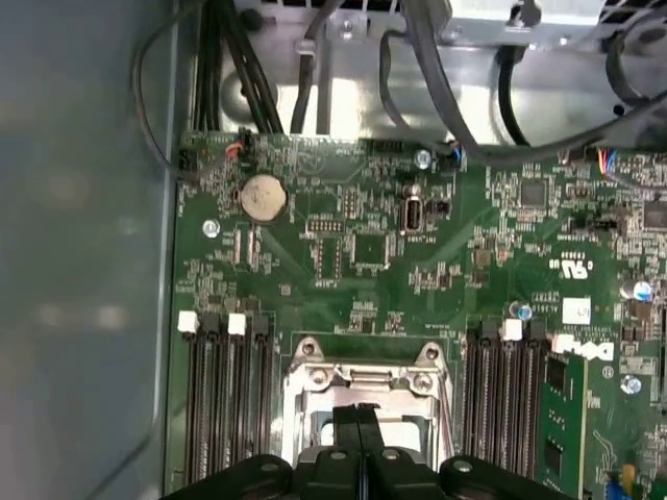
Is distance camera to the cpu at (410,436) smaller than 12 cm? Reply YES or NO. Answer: NO
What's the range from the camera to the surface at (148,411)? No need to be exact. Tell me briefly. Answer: About 17 cm from the camera.
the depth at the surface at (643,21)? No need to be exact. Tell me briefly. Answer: 18 cm, roughly.
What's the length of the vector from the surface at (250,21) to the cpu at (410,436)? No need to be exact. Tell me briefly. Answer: They're about 21 cm apart.
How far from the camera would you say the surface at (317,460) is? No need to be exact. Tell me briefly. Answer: 10 cm or so.
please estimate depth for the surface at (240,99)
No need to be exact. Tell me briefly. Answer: It's 20 cm away.
